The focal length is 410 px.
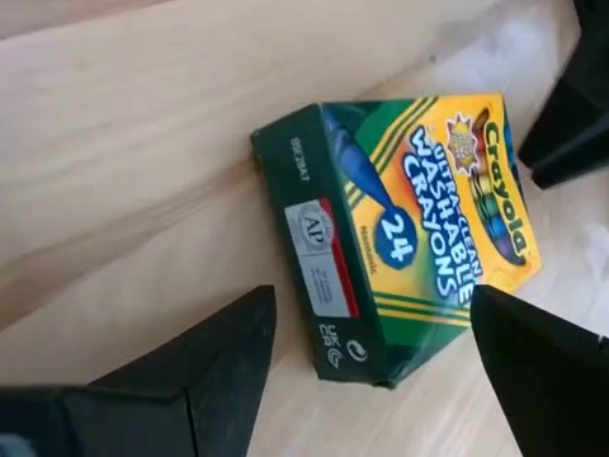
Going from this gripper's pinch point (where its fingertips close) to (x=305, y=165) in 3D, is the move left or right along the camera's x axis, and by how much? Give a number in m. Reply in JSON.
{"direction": "left", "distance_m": 0.018}

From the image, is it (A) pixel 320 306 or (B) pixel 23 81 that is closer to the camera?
(B) pixel 23 81

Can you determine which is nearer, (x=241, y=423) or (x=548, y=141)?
(x=241, y=423)

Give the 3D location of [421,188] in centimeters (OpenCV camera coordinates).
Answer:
(3.3, -1.1, 11.1)

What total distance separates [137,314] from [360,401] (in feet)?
0.25

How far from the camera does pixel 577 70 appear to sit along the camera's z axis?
0.554 feet

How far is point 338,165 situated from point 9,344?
0.07 metres

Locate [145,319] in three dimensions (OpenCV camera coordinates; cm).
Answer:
(-3.6, 2.1, 9.5)

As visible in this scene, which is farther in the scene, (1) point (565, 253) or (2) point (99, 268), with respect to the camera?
(1) point (565, 253)

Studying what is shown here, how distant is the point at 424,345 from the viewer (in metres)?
0.10

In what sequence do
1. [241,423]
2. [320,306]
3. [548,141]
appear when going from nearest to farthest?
1. [241,423]
2. [320,306]
3. [548,141]

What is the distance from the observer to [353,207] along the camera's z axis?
0.10 metres

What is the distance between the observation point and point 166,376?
62 millimetres

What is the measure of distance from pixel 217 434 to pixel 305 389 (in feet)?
0.17

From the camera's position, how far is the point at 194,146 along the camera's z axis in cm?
10.6

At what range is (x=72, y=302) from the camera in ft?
0.29

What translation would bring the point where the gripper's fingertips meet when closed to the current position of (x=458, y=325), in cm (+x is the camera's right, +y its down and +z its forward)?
(2.6, 0.9, 0.7)

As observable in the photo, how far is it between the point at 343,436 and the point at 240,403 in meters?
0.06

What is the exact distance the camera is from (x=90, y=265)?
0.09 meters

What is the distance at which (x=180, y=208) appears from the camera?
102mm

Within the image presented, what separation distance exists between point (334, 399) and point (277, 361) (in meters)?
0.03

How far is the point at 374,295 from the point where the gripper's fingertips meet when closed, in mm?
12

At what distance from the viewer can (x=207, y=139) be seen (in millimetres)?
108

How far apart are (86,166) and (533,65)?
0.818ft

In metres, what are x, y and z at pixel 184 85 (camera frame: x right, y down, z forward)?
(-0.030, -0.036, 0.106)

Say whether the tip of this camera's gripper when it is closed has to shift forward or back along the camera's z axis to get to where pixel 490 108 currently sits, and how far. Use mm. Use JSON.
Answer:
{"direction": "forward", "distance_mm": 34}

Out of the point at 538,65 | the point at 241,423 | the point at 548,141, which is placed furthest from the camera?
the point at 538,65
